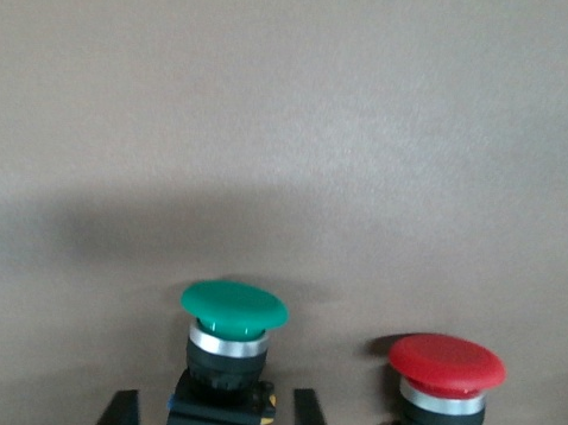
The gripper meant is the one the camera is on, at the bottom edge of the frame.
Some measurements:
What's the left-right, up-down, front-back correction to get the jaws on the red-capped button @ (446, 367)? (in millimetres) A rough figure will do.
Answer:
right: 78; up: 19; back: 8
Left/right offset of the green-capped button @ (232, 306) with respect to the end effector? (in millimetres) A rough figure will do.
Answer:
right: 6
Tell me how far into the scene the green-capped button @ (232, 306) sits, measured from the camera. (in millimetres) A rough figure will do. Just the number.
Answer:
154
